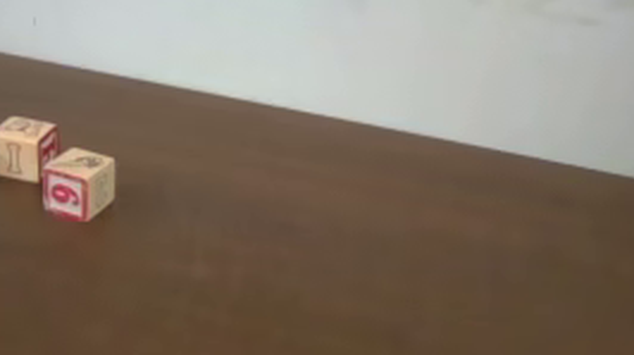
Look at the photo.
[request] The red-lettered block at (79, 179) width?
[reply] 4.3 cm
